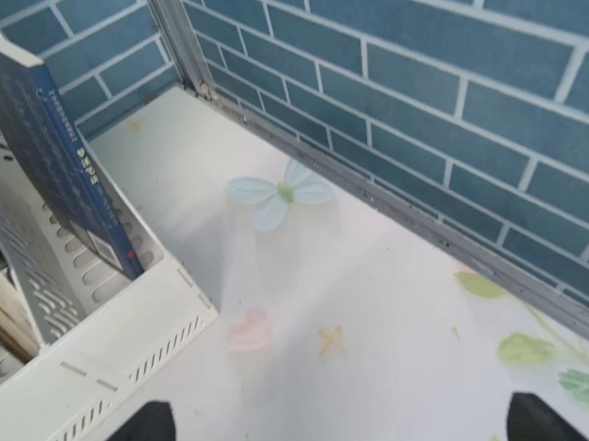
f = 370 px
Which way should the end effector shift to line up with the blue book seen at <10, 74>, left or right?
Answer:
Left.
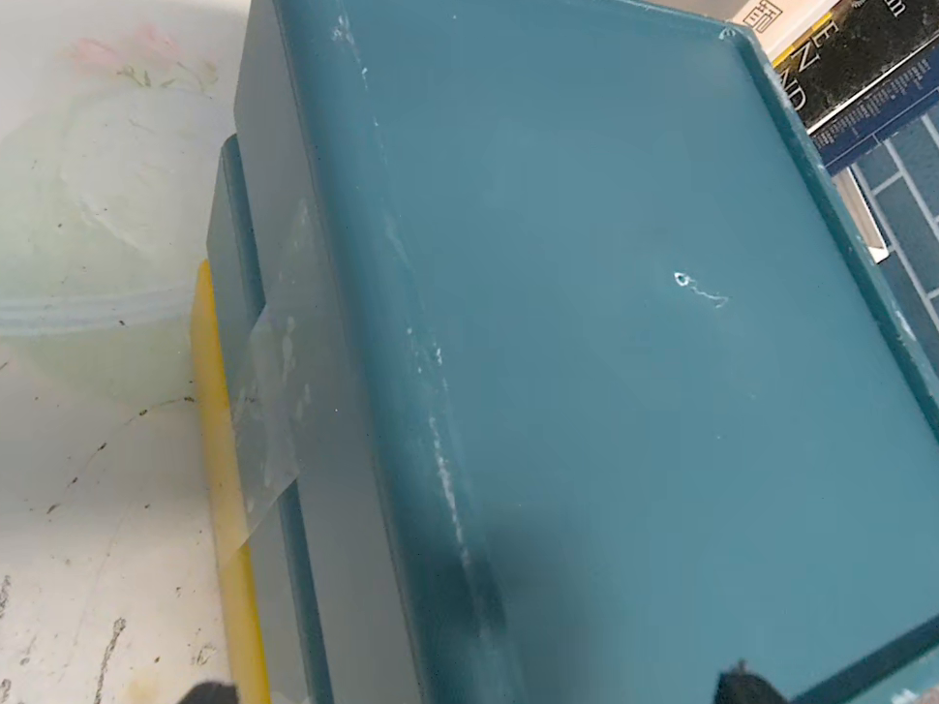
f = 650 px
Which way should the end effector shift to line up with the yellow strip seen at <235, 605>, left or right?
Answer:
Left.
